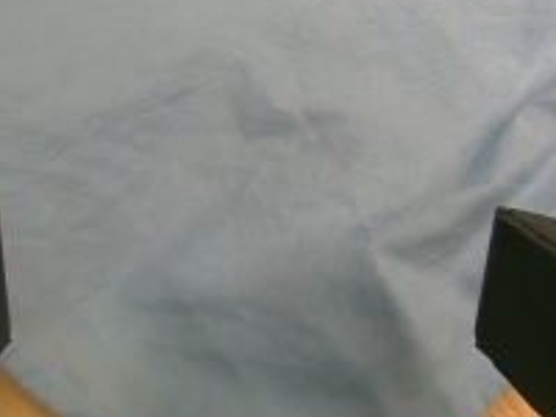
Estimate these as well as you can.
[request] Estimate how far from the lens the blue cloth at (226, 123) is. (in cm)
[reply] About 15.3 cm from the camera.
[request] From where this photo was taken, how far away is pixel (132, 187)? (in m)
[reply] Roughly 0.144 m.
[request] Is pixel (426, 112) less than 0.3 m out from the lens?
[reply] yes
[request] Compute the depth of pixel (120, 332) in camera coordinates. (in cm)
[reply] Estimated at 12.9 cm.
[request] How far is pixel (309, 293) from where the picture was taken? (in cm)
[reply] That's 13.3 cm.
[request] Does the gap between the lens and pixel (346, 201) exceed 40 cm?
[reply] no
